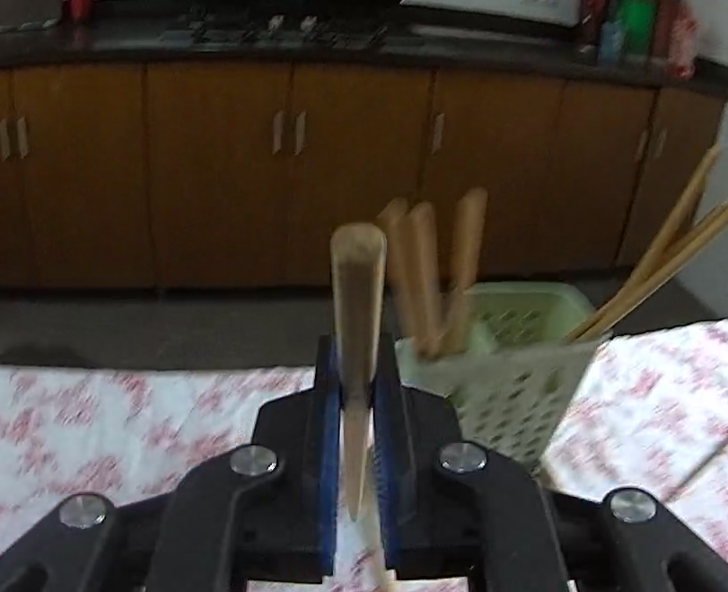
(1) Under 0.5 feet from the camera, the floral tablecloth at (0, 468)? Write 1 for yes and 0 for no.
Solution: 0
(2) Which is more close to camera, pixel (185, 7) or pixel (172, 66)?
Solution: Pixel (172, 66).
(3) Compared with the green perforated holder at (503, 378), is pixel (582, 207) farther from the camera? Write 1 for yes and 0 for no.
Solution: 1
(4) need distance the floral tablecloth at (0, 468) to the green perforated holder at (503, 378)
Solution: 1.1 feet.
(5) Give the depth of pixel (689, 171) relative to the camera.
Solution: 5.4 feet.
